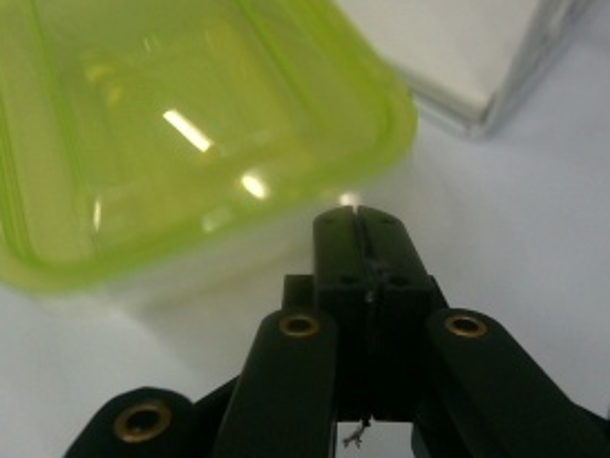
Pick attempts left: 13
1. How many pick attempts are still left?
13 pick attempts
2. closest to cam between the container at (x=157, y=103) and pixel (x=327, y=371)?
pixel (x=327, y=371)
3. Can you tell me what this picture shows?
A black robotic gripper with closed jaws is next to a container with a translucent green lid on a white surface, with part of a whitish object in the upper right.
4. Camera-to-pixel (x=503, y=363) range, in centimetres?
6.4
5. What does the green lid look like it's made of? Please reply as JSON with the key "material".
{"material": "plastic"}
